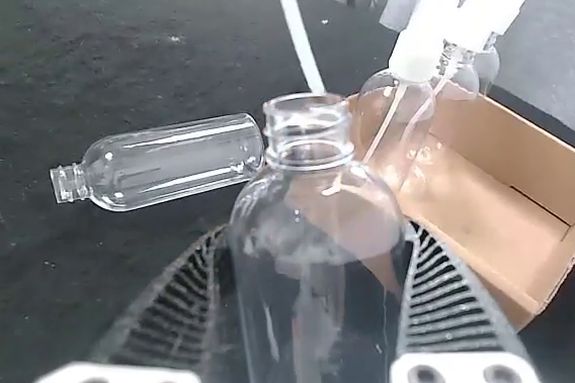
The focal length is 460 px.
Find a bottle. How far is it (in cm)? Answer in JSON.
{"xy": [145, 168], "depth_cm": 25.3}
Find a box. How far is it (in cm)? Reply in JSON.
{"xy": [509, 195], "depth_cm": 32.2}
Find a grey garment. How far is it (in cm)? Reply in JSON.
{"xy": [574, 60], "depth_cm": 57.2}
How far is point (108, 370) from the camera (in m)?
0.077
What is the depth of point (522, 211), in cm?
31.2
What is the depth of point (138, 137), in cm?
25.4
